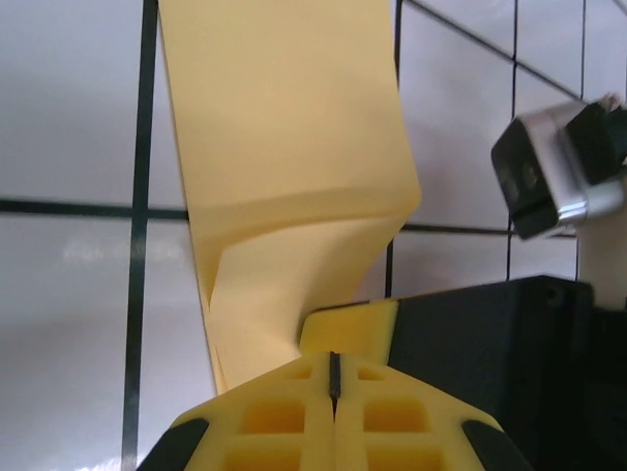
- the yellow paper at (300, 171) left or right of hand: left
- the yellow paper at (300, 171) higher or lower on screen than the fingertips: higher
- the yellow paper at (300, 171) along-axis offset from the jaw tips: 6.9 centimeters
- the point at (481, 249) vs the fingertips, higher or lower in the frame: higher
